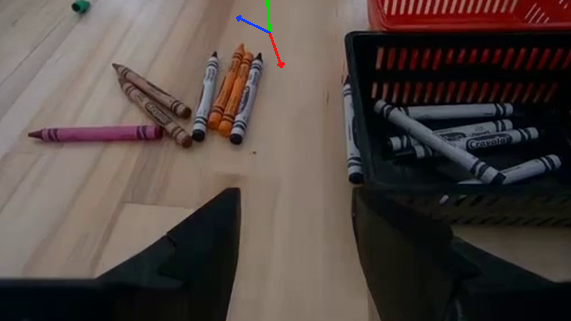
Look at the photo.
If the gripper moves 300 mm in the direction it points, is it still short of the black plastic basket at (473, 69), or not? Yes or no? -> no
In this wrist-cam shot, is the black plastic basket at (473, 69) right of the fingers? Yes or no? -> yes
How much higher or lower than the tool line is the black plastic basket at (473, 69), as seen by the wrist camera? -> up: 20 mm
